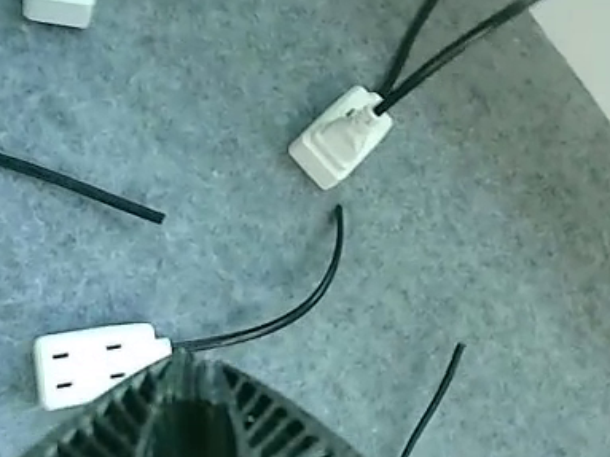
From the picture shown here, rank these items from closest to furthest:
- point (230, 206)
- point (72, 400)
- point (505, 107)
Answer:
point (72, 400), point (230, 206), point (505, 107)

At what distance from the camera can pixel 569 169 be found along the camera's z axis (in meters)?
0.445

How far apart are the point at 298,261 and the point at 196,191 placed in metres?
0.062

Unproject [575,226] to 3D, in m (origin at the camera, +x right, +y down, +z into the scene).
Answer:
(0.158, -0.001, 0.435)

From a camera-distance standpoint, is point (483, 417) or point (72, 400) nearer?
point (72, 400)

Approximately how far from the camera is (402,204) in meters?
0.393

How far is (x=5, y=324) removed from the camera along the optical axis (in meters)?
0.303

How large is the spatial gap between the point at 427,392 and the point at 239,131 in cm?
16.5

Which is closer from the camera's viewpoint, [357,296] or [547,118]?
[357,296]

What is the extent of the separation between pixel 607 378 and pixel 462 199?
12.9 cm

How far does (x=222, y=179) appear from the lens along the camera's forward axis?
1.173 feet

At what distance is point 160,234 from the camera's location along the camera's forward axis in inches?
13.31

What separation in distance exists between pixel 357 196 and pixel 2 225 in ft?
0.584

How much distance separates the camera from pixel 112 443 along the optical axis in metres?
0.102

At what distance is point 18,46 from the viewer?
33.4 centimetres

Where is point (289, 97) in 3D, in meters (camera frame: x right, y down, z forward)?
(-0.009, -0.069, 0.384)

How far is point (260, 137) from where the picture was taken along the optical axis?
372mm

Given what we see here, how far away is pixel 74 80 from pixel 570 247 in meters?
0.291

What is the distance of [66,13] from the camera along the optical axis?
0.339 metres

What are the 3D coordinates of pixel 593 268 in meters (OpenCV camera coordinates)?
(0.167, 0.023, 0.432)

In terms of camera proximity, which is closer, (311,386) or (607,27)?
(311,386)

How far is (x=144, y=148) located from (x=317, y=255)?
102mm

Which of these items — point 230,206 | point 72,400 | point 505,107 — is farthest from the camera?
point 505,107
